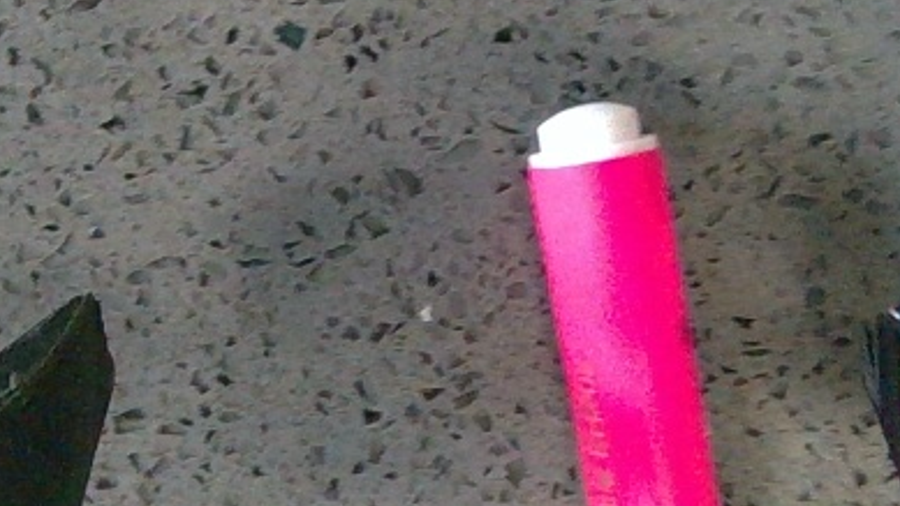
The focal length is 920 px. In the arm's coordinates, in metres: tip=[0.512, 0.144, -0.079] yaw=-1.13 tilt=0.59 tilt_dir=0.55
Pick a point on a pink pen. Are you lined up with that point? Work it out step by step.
Pink pen: pixel (600, 202)
Where the gripper would land: (470, 309)
Gap right in the image ≈ 0.013 m
Gap up in the image ≈ 0.014 m
Image right, in the arm's axes = (cos(yaw), sin(yaw)) = (cos(-1.13), sin(-1.13)) = (0.427, -0.904)
Image up, in the arm's axes = (-sin(yaw), cos(yaw)) = (0.904, 0.427)
Move = gap right * image right + gap up * image up = 0.013 * (0.427, -0.904) + 0.014 * (0.904, 0.427) = (0.018, -0.006) m
Goal = tip + move = (0.512, 0.144) + (0.018, -0.006) = (0.530, 0.138) m
Distance to move = sqrt(0.018^2 + (-0.006)^2) = 0.019 m
Lined up (within 0.02 m)? 0.019 < 0.02, so yes
